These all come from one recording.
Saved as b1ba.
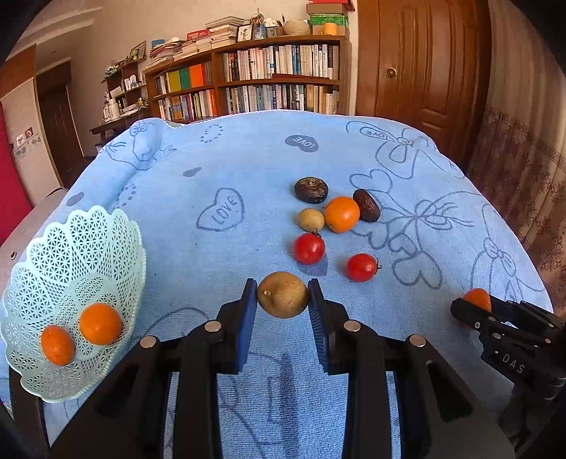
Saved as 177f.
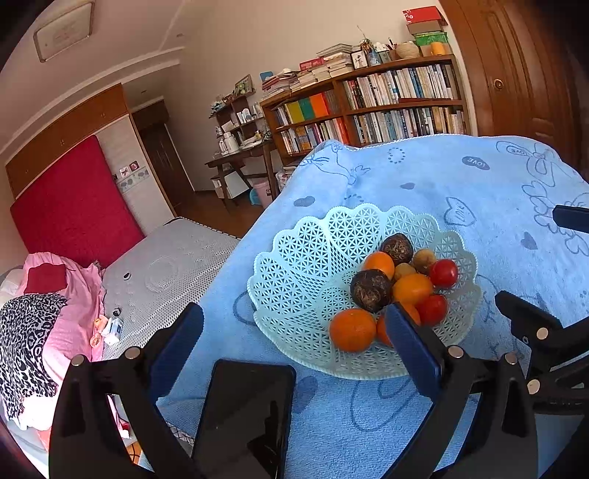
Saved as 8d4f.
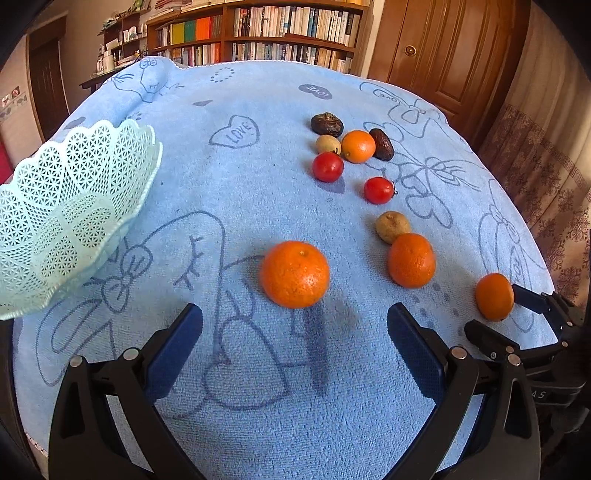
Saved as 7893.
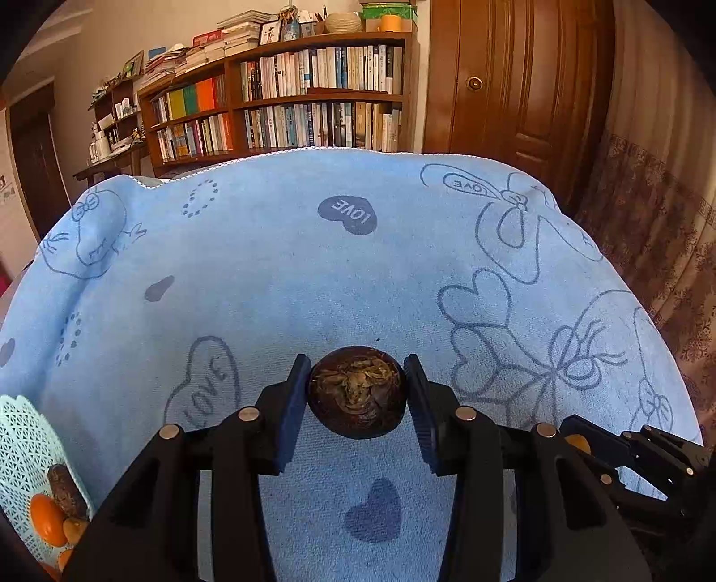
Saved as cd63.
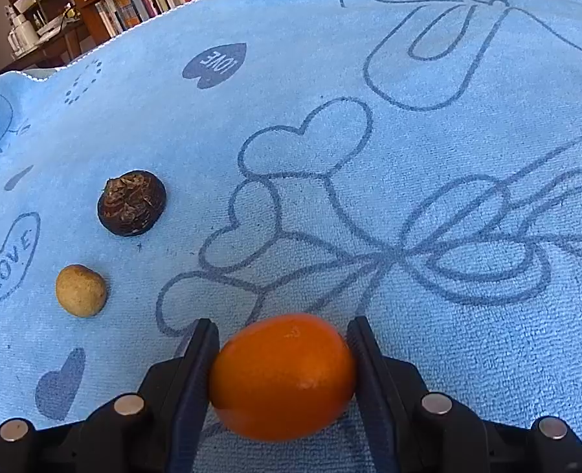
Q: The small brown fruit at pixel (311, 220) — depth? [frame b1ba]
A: 0.22 m
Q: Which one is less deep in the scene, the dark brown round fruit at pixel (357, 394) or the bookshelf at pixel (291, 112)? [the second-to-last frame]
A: The dark brown round fruit
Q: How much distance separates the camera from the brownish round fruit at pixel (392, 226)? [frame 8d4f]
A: 0.16 m
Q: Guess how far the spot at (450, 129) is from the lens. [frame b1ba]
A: 0.93 m
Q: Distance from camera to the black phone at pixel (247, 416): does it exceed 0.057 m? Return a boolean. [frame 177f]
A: True
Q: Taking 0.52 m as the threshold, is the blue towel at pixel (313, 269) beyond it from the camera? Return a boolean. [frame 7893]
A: False
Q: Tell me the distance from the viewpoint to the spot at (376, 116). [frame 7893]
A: 0.93 m
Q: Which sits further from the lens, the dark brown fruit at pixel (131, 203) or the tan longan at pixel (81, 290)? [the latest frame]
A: The dark brown fruit
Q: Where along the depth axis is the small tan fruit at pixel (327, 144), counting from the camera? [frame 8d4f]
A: 0.22 m
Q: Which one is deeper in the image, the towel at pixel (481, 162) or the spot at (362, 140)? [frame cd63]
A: The spot at (362, 140)
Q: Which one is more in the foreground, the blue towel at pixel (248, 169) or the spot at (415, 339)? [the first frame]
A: The spot at (415, 339)
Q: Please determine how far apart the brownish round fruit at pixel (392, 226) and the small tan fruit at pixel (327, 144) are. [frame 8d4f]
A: 0.11 m
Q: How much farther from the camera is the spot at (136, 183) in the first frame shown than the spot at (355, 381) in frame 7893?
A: 0.20 m
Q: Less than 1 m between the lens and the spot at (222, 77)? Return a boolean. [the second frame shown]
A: False
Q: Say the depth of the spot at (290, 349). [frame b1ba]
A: 0.15 m
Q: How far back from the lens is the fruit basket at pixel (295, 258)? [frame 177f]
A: 0.26 m
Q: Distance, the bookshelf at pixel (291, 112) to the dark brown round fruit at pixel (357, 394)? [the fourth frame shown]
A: 1.29 m
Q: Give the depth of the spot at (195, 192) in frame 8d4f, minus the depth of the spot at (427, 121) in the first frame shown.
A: -0.81 m
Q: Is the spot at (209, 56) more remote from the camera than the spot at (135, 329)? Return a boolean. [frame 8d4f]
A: True
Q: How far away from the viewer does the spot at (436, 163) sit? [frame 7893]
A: 0.39 m
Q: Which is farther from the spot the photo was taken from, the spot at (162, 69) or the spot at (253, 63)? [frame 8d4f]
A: The spot at (253, 63)
